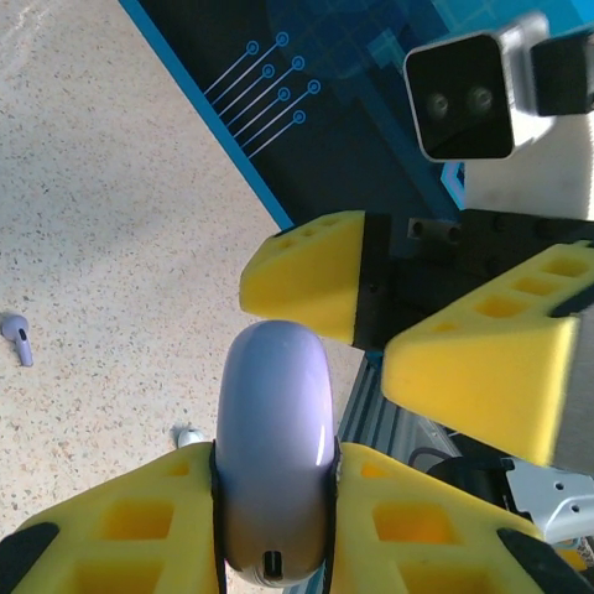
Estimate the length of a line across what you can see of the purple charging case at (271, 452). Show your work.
Real size ≈ 1.9 cm
Edge pixels: (215, 452), (334, 452)
Size in the image = 334 − 215 = 119 px
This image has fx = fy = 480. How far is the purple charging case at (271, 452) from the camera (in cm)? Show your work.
Distance from the camera = focal length × real size ÷ size in the image = 480 × 1.9 ÷ 119 = 7.7 cm
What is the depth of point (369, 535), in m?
0.061
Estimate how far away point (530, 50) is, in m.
0.148
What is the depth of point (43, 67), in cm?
44.1
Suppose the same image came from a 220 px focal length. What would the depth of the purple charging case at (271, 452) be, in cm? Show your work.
Distance from the camera = focal length × real size ÷ size in the image = 220 × 1.9 ÷ 119 = 3.5 cm
